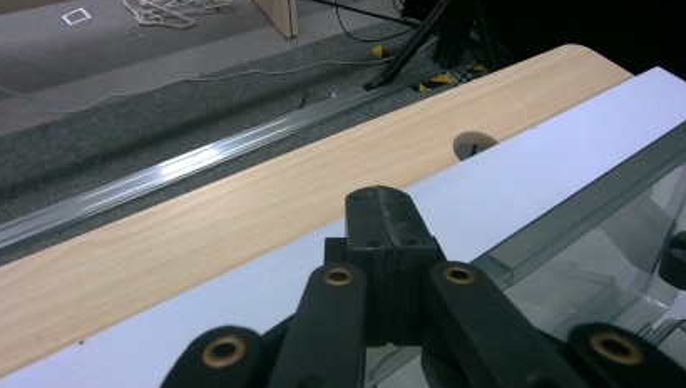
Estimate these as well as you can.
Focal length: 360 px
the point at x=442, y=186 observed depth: 30.2 centimeters.
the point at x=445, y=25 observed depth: 128.1 centimeters.
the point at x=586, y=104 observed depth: 36.3 centimeters.
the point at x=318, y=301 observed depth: 6.6 centimeters.
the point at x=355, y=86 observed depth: 139.8 centimeters.
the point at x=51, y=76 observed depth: 140.4 centimeters.
